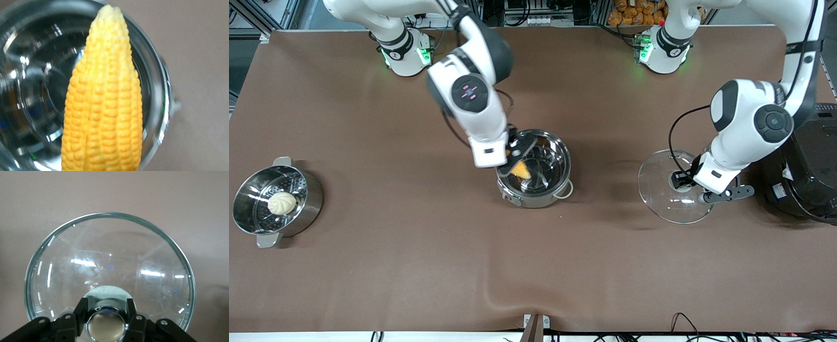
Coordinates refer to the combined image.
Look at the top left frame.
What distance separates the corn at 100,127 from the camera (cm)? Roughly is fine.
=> Depth: 11 centimeters.
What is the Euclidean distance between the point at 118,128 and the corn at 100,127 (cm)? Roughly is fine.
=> I'd say 1 centimeter.
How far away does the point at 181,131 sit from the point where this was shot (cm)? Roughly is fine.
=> It's roughly 37 centimeters from the lens.
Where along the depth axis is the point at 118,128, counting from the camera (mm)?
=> 109 millimeters or so.
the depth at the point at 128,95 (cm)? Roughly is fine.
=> Depth: 11 centimeters.
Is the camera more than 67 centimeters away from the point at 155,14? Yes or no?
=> no
